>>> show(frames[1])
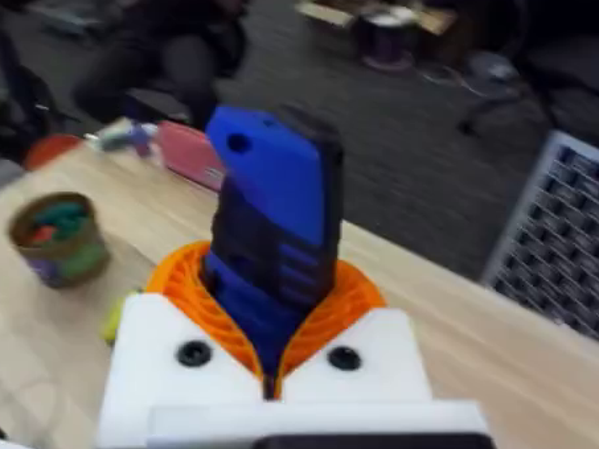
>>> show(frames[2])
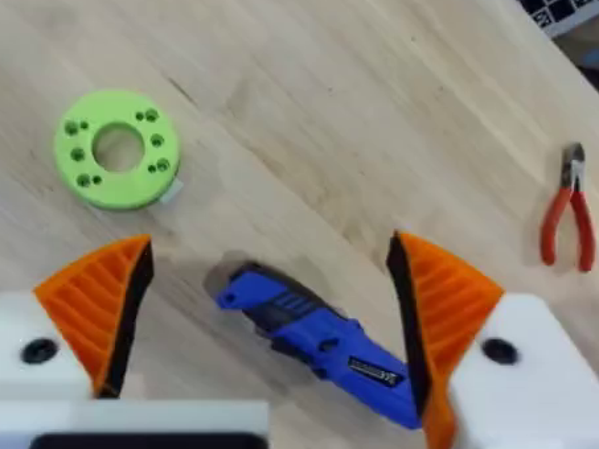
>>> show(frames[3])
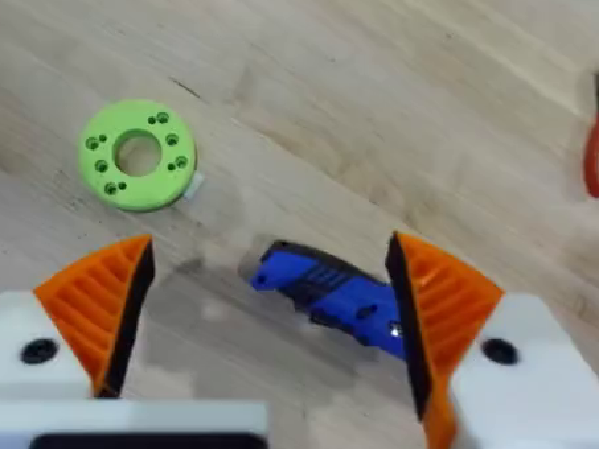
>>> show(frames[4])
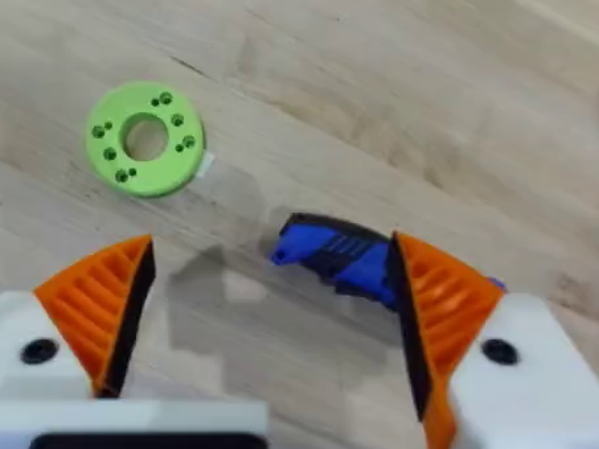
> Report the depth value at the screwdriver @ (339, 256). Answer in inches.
14.1 inches.
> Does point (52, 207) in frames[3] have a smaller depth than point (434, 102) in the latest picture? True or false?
True.
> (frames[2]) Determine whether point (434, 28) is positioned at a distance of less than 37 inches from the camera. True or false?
True.
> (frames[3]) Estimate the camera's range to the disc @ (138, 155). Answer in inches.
15.1 inches.
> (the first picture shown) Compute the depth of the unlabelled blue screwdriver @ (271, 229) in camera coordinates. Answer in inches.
6.4 inches.
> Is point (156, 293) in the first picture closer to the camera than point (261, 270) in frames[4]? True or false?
True.
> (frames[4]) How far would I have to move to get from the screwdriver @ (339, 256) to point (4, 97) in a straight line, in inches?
11.5 inches.
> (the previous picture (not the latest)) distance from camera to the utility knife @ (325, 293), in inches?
14.6 inches.
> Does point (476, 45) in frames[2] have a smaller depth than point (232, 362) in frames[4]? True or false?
False.
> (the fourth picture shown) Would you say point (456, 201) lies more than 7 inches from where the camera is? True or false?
True.
